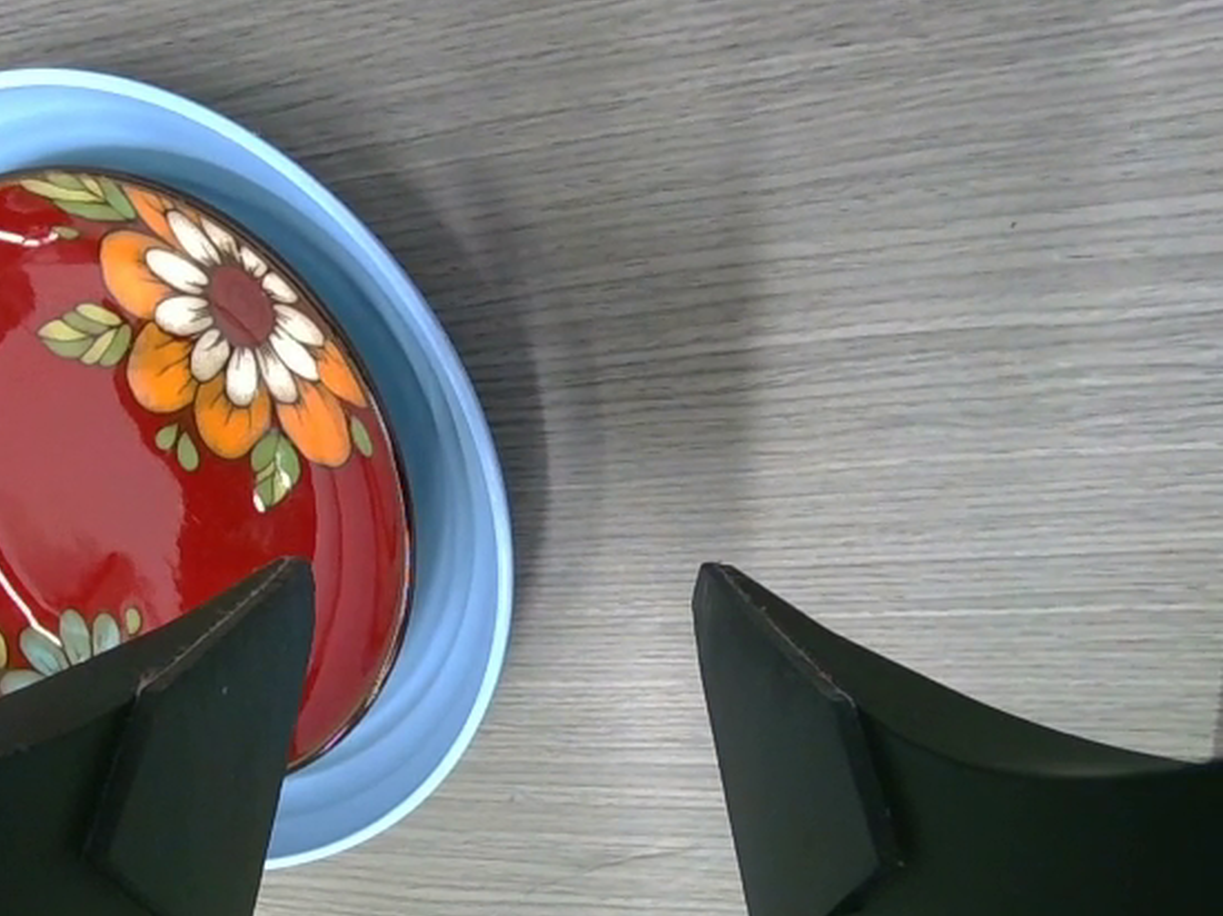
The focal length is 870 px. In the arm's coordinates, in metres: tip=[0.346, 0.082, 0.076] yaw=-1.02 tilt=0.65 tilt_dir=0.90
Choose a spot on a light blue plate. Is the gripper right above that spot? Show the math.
Light blue plate: pixel (30, 118)
Going straight down, the gripper lands at: (565, 488)
Error right in the picture ≈ -0.114 m
Error up in the picture ≈ 0.080 m
Picture right, in the arm's axes = (cos(yaw), sin(yaw)) = (cos(-1.02), sin(-1.02)) = (0.523, -0.852)
Picture up, in the arm's axes = (-sin(yaw), cos(yaw)) = (0.852, 0.523)
Move = error right · picture right + error up · picture up = -0.114 · (0.523, -0.852) + 0.080 · (0.852, 0.523) = (0.009, 0.139) m
Goal = tip + move = (0.346, 0.082) + (0.009, 0.139) = (0.355, 0.221) m
Distance to move = √(0.009² + 0.139²) = 0.139 m
Lined up (within 0.02 m)? 0.139 ≥ 0.02, so no
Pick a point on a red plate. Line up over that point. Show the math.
Red plate: pixel (107, 410)
Going straight down, the gripper lands at: (565, 488)
Error right in the picture ≈ -0.111 m
Error up in the picture ≈ 0.014 m
Picture right, in the arm's axes = (cos(yaw), sin(yaw)) = (cos(-1.02), sin(-1.02)) = (0.523, -0.852)
Picture up, in the arm's axes = (-sin(yaw), cos(yaw)) = (0.852, 0.523)
Move = error right · picture right + error up · picture up = -0.111 · (0.523, -0.852) + 0.014 · (0.852, 0.523) = (-0.046, 0.102) m
Goal = tip + move = (0.346, 0.082) + (-0.046, 0.102) = (0.300, 0.184) m
Distance to move = √((-0.046)² + 0.102²) = 0.112 m
Already lined up (within 0.02 m)? 0.112 ≥ 0.02, so no
